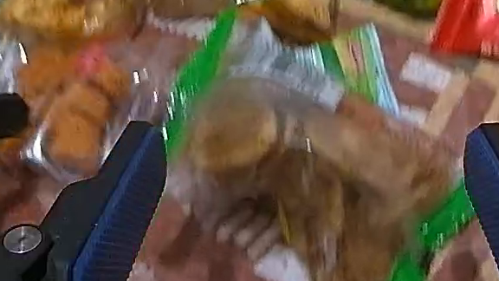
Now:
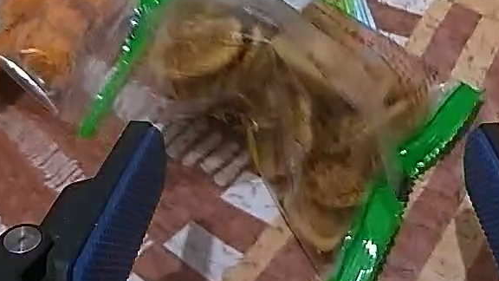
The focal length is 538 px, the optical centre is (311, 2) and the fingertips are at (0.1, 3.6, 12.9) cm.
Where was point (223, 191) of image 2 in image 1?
[256, 264]
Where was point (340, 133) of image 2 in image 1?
[369, 217]
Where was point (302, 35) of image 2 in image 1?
[334, 128]
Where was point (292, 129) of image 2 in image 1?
[324, 214]
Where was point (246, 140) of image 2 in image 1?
[277, 216]
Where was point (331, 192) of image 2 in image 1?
[361, 273]
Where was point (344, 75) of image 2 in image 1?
[372, 164]
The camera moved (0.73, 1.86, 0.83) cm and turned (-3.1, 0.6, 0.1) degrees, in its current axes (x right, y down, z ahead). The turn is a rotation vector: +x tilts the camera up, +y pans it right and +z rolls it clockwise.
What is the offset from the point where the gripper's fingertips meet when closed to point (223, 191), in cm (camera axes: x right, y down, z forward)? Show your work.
Match in image 1: (256, 264)
Lens distortion: too large to triangulate
Depth by eye ~ 15.4 cm
Right of the camera ~ -2.6 cm
Down from the camera ~ 5.7 cm
Offset = (right, down, depth) - fingertips = (-2.6, 5.7, 15.4) - (0.1, 3.6, 12.9) = (-2.7, 2.1, 2.5) cm
Between the fingers? no
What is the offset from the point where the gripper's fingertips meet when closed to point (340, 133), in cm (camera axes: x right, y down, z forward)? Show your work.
Match in image 1: (369, 217)
Lens distortion: too large to triangulate
Depth by eye ~ 13.8 cm
Right of the camera ~ 0.8 cm
Down from the camera ~ 3.5 cm
Offset = (right, down, depth) - fingertips = (0.8, 3.5, 13.8) - (0.1, 3.6, 12.9) = (0.7, -0.1, 0.9) cm
Between the fingers? maybe
